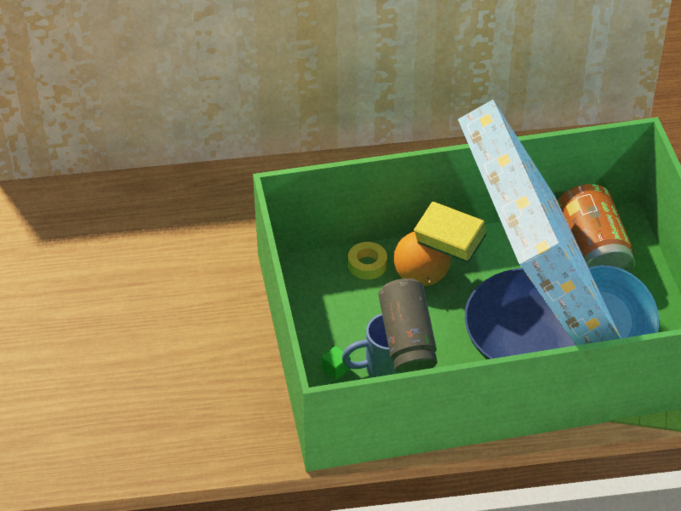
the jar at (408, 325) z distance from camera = 2.24 m.
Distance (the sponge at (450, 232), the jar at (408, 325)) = 0.20 m.
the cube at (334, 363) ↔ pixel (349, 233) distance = 0.25 m.
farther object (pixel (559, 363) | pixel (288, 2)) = Pixel (288, 2).
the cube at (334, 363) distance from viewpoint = 2.34 m.
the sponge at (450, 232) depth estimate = 2.38 m.
